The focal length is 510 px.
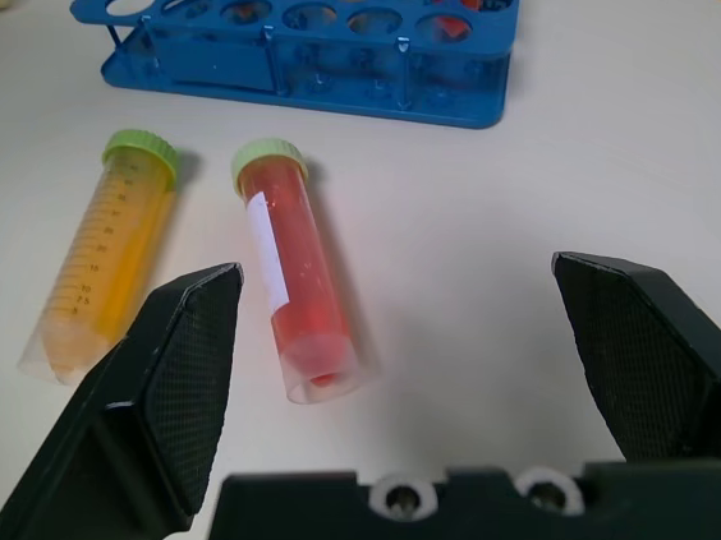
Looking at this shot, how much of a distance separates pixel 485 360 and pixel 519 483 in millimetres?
147

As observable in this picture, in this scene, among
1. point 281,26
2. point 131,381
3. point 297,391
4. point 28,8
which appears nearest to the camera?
point 131,381

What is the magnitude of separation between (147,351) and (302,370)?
12.3 cm

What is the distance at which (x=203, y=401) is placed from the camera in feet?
0.256

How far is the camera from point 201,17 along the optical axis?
278mm

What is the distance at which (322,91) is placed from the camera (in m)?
0.288

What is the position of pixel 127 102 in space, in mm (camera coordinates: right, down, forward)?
(-143, -103, 307)

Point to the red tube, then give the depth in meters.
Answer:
(298,275), 0.202 meters

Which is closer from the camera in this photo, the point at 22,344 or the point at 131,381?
the point at 131,381

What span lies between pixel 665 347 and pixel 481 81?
245 mm

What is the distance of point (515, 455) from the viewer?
0.177 m

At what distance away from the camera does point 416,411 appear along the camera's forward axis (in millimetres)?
190

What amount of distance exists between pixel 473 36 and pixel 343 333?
168 millimetres

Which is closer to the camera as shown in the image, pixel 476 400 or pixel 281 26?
pixel 476 400

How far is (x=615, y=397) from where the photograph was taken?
82mm

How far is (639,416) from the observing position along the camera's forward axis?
7.5cm

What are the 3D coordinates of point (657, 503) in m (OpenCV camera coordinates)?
(0.031, 0.024, 0.052)

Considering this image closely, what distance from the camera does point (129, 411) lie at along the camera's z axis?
0.195ft
